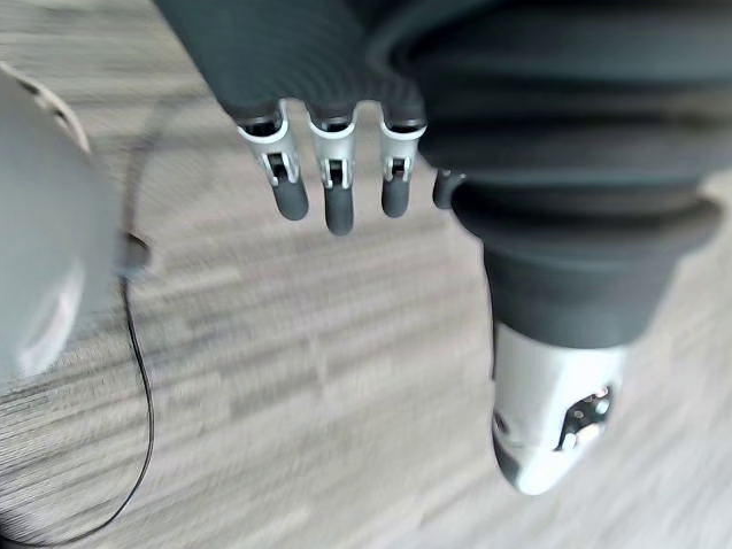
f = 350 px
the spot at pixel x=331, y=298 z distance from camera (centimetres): 64
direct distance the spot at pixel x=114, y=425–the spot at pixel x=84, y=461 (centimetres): 6
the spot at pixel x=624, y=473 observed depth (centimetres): 113
